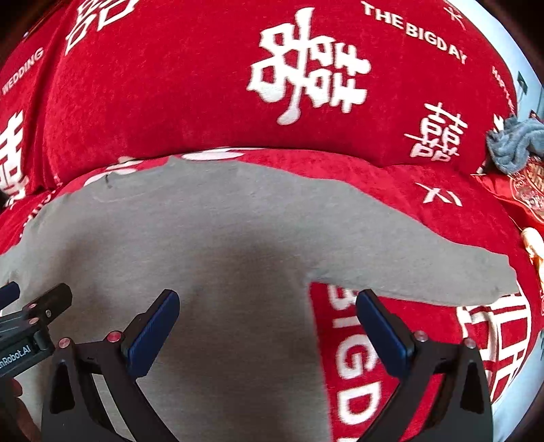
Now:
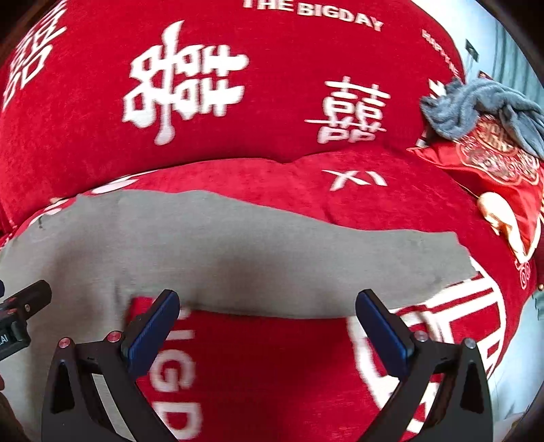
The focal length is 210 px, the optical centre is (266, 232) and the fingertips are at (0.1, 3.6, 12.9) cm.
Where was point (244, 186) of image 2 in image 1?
[364, 185]
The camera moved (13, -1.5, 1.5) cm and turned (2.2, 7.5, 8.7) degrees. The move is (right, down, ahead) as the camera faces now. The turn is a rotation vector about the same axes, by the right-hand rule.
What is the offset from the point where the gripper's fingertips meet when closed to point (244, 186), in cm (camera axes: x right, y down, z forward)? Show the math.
Match in image 1: (364, 185)
Lens distortion: too large to triangulate
Estimated depth ≈ 28.8 cm
Right of the camera = (x - centre x) × depth / focal length = (244 - 266) × 28.8 / 210 = -3.0 cm
Down from the camera = (y - centre y) × depth / focal length = (186 - 232) × 28.8 / 210 = -6.3 cm
From the fingertips = (right, down, depth) - fingertips = (-3.0, -6.3, 28.8) - (0.1, 3.6, 12.9) = (-3.1, -9.9, 15.9) cm
If I closed now, would that point be between the fingertips? no
